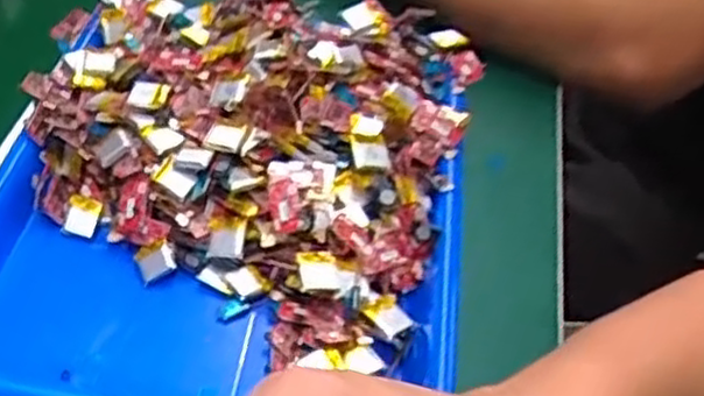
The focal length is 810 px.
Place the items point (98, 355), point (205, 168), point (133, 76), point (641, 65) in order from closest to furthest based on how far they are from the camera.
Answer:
point (98, 355) → point (205, 168) → point (133, 76) → point (641, 65)

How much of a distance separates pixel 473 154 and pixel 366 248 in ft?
0.460

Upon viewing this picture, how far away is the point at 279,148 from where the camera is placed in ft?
1.428

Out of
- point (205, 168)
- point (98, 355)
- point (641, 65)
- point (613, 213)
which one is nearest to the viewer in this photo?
point (98, 355)

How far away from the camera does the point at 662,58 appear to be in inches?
22.20

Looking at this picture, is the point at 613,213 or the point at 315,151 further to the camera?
the point at 613,213

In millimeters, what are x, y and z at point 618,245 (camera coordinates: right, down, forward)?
(238, 47, 813)

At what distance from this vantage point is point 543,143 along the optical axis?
1.873 feet

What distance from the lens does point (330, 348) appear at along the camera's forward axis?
0.383 m

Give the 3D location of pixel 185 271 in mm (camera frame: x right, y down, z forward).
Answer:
(-86, 38, 413)

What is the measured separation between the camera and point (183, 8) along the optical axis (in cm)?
54.5

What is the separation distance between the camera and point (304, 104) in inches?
17.61

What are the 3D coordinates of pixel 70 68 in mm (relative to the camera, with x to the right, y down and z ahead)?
(-171, -80, 482)

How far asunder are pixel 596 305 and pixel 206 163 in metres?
0.534

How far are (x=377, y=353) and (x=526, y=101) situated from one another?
26.4 centimetres

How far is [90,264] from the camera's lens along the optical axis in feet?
1.357

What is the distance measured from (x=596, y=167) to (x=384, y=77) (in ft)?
1.285

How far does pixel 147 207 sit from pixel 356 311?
12.4cm

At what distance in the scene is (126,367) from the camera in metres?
0.368

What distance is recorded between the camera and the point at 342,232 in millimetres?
424

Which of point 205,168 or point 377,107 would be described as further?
point 377,107

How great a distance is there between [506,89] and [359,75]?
14.7 centimetres

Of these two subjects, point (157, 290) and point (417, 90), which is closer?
point (157, 290)
